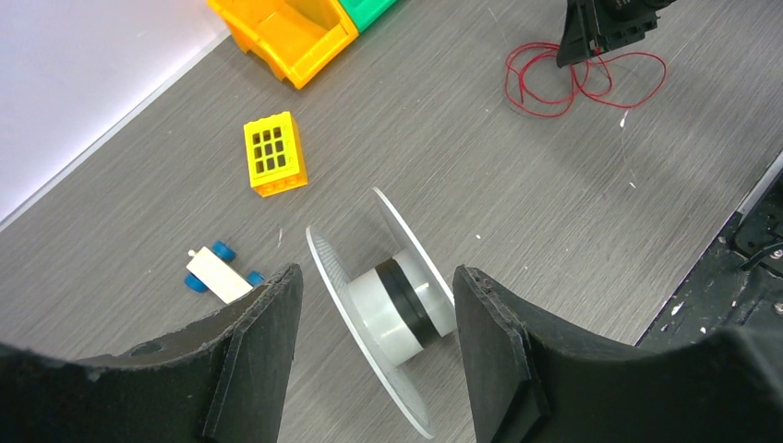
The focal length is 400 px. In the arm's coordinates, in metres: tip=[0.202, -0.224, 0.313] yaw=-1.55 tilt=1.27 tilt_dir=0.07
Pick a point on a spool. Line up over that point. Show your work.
Spool: at (395, 304)
Spot straight below the gripper: (421, 333)
Gap right in the image ≈ -0.019 m
Gap up in the image ≈ 0.021 m
Image right, in the arm's axes = (cos(yaw), sin(yaw)) = (cos(-1.55), sin(-1.55)) = (0.021, -1.000)
Image up, in the arm's axes = (-sin(yaw), cos(yaw)) = (1.000, 0.021)
Move = gap right × image right + gap up × image up = -0.019 × (0.021, -1.000) + 0.021 × (1.000, 0.021) = (0.021, 0.019) m
Goal = tip + move = (0.202, -0.224) + (0.021, 0.019) = (0.223, -0.205) m
Distance to move = √(0.021² + 0.019²) = 0.028 m
Already lined up (within 0.02 m)? 0.028 ≥ 0.02, so no
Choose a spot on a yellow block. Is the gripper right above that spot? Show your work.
Yellow block: at (275, 159)
Spot straight below the gripper: (421, 333)
Gap right in the image ≈ -0.181 m
Gap up in the image ≈ 0.225 m
Image right, in the arm's axes = (cos(yaw), sin(yaw)) = (cos(-1.55), sin(-1.55)) = (0.021, -1.000)
Image up, in the arm's axes = (-sin(yaw), cos(yaw)) = (1.000, 0.021)
Move = gap right × image right + gap up × image up = -0.181 × (0.021, -1.000) + 0.225 × (1.000, 0.021) = (0.221, 0.186) m
Goal = tip + move = (0.202, -0.224) + (0.221, 0.186) = (0.423, -0.038) m
Distance to move = √(0.221² + 0.186²) = 0.289 m
Lined up (within 0.02 m)? 0.289 ≥ 0.02, so no
